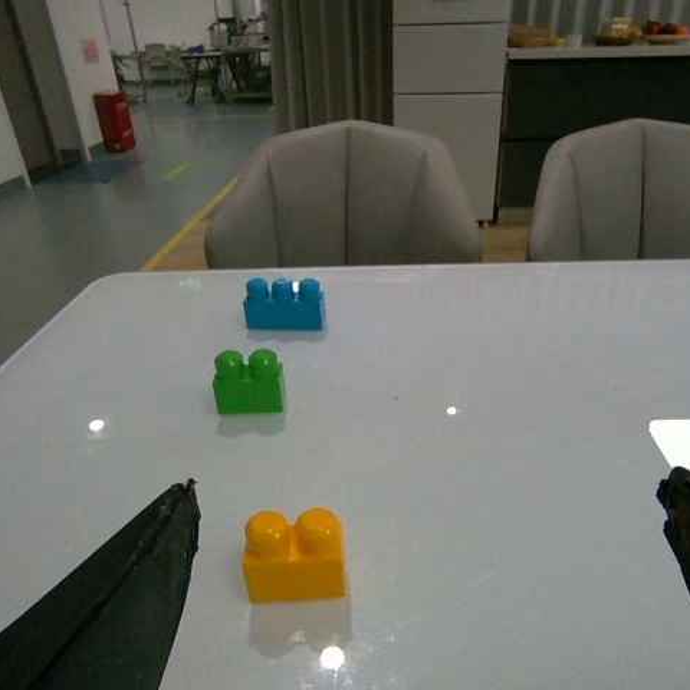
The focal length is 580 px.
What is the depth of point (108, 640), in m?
0.071
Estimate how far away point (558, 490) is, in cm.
45.7
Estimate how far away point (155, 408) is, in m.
0.575
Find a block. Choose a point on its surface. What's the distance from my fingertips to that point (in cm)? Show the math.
Where the fingertips would meet: at (414, 474), depth ≈ 10.2 cm
Block: at (292, 557), depth ≈ 35.6 cm
Ahead = object depth − fingertip depth = 35.6 − 10.2 = 25.4 cm
Right of the fingertips ≈ -5.3 cm
Down from the fingertips ≈ 10.5 cm
Distance = √(ahead² + right² + down²) = √(25.4² + (-5.3)² + 10.5²) = 28.0 cm
